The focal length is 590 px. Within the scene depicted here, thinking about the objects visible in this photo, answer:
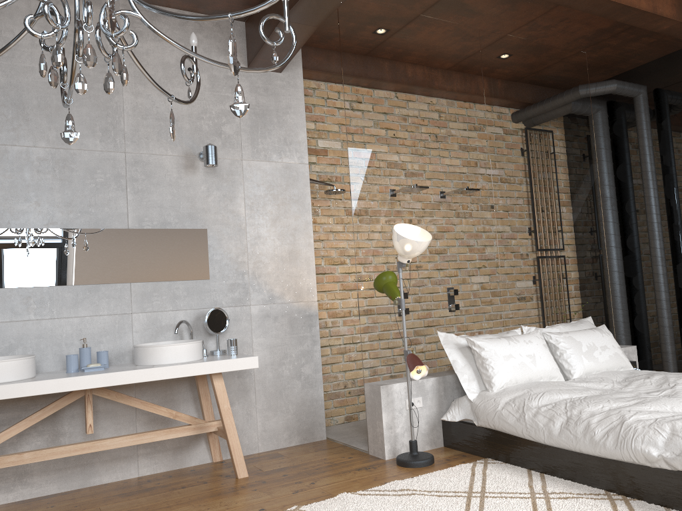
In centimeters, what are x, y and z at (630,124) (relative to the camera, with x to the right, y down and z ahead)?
(313, -142, 639)

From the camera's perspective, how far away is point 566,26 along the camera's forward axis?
17.1 feet

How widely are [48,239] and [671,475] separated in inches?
150

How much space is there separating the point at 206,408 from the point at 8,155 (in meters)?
2.13

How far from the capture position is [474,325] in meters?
4.76

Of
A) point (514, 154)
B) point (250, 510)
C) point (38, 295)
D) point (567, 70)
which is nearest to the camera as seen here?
point (250, 510)

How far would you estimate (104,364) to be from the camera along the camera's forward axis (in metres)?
3.69

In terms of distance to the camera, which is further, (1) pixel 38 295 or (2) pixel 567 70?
(2) pixel 567 70

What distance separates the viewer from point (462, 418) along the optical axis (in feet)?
13.2

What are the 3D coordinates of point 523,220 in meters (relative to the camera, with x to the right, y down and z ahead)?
(1.60, -0.31, 5.16)

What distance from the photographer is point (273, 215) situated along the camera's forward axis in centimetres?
467

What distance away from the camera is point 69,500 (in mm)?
3581

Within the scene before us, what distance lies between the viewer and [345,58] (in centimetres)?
439

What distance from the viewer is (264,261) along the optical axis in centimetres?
459

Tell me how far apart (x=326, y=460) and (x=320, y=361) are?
0.87 m

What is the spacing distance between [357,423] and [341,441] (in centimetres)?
64

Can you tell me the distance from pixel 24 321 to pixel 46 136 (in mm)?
1222

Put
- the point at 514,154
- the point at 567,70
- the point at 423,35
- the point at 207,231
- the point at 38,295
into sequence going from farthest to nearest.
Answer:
the point at 567,70, the point at 514,154, the point at 423,35, the point at 207,231, the point at 38,295

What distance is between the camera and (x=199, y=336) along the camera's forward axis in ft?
14.1

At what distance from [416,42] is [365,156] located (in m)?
1.13

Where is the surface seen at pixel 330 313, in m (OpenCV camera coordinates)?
(-0.10, 0.52, 5.31)

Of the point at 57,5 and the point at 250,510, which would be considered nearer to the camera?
the point at 250,510

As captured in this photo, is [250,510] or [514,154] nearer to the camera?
[250,510]
